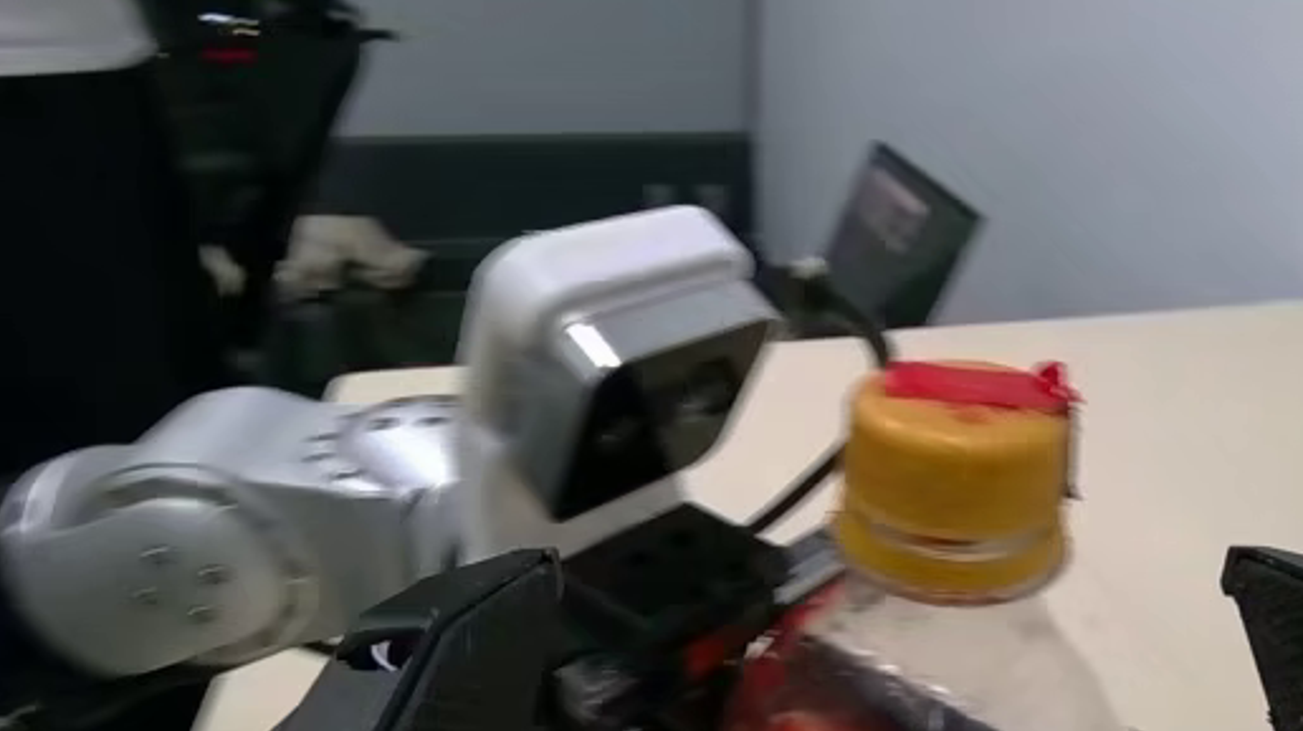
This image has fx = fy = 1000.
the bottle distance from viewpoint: 135 millimetres.
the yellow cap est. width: 28 millimetres.
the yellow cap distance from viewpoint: 121 millimetres.
